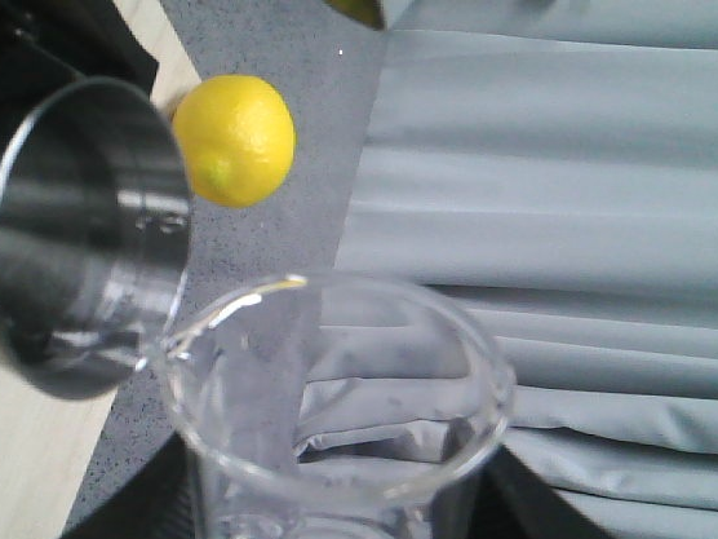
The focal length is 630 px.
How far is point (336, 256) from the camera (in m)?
0.710
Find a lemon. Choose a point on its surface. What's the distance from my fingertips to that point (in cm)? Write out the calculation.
Where the fingertips would meet: pixel (339, 468), depth ≈ 11.7 cm
Lemon: pixel (233, 126), depth ≈ 30.7 cm
Ahead = object depth - fingertip depth = 30.7 - 11.7 = 19.0 cm
Right of the fingertips ≈ -5.1 cm
Down from the fingertips ≈ -11.4 cm
Distance = sqrt(ahead^2 + right^2 + down^2) = sqrt(19.0^2 + (-5.1)^2 + (-11.4)^2) = 22.7 cm
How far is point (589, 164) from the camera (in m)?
0.730
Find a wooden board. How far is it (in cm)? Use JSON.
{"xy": [5, 449], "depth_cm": 26.0}
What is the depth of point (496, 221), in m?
0.681
